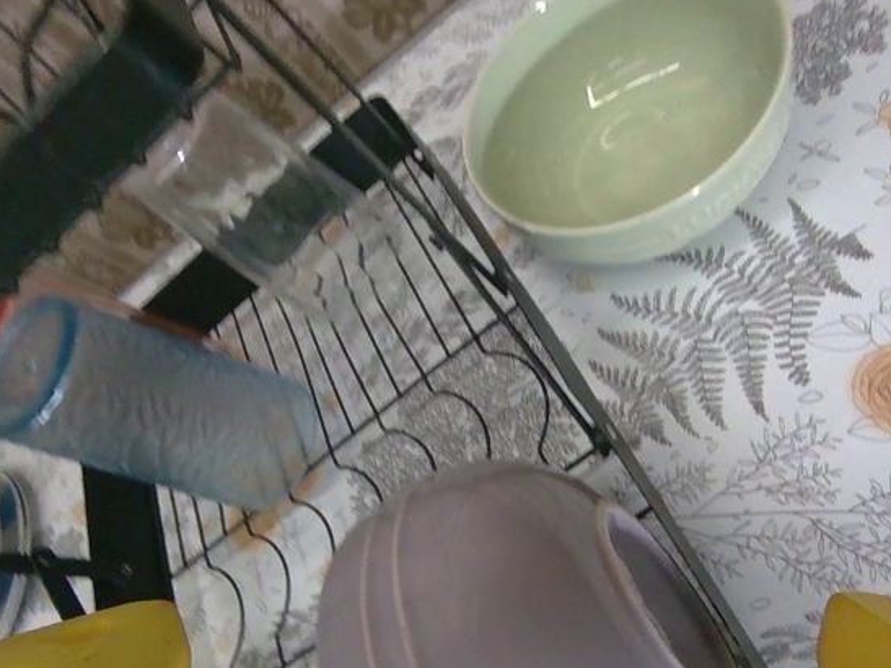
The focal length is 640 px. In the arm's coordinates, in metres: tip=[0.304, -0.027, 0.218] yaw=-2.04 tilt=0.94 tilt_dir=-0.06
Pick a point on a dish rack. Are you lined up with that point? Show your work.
Dish rack: pixel (437, 369)
Where the gripper would land, going straight down: (647, 635)
Gap right in the image ~ -0.144 m
Gap up in the image ~ 0.151 m
Image right, in the arm's axes = (cos(yaw), sin(yaw)) = (cos(-2.04), sin(-2.04)) = (-0.452, -0.892)
Image up, in the arm's axes = (-sin(yaw), cos(yaw)) = (0.892, -0.452)
Move = gap right * image right + gap up * image up = -0.144 * (-0.452, -0.892) + 0.151 * (0.892, -0.452) = (0.200, 0.060) m
Target = tip + move = (0.304, -0.027) + (0.200, 0.060) = (0.504, 0.033) m
Length of the move = sqrt(0.200**2 + 0.060**2) = 0.209 m
Lined up (within 0.02 m)? 0.209 >= 0.02, so no
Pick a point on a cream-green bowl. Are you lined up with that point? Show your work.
Cream-green bowl: pixel (629, 116)
Where the gripper would land, going straight down: (647, 635)
Gap right in the image ~ -0.013 m
Gap up in the image ~ 0.280 m
Image right, in the arm's axes = (cos(yaw), sin(yaw)) = (cos(-2.04), sin(-2.04)) = (-0.452, -0.892)
Image up, in the arm's axes = (-sin(yaw), cos(yaw)) = (0.892, -0.452)
Move = gap right * image right + gap up * image up = -0.013 * (-0.452, -0.892) + 0.280 * (0.892, -0.452) = (0.256, -0.115) m
Target = tip + move = (0.304, -0.027) + (0.256, -0.115) = (0.560, -0.142) m
Length of the move = sqrt(0.256**2 + (-0.115)**2) = 0.281 m
Lined up (within 0.02 m)? 0.281 >= 0.02, so no
